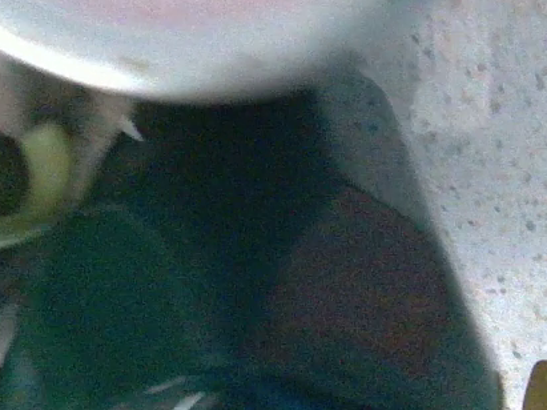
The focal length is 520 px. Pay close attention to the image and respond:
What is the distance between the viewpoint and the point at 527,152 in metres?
0.150

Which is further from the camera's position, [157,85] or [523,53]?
[523,53]

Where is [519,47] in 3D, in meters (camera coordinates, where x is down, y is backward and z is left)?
(-0.041, -0.136, -0.064)

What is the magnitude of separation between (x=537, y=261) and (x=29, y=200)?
0.496 feet

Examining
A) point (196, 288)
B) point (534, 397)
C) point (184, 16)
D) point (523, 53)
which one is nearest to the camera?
point (184, 16)

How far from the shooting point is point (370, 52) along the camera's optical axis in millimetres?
137

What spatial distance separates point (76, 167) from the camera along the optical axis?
14.1 centimetres

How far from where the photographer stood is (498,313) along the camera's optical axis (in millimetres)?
178

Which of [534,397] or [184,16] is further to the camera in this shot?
[534,397]

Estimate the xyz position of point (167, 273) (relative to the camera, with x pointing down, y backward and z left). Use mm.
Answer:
(8, -60, 12)

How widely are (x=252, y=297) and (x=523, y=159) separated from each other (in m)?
0.123

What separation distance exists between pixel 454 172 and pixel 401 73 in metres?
0.034

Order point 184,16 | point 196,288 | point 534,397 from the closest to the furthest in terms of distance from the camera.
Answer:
point 184,16 < point 196,288 < point 534,397

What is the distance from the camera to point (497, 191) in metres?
0.156

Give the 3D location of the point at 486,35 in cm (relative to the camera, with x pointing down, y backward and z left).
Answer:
(-4.4, -13.5, -5.5)

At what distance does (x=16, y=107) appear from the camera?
8.5 cm

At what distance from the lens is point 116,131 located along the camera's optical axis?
0.478 ft

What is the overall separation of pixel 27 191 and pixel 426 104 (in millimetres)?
108

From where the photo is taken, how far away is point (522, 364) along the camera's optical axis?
18.9 centimetres

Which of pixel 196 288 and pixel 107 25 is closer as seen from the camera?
pixel 107 25

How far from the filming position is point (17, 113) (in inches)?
3.45
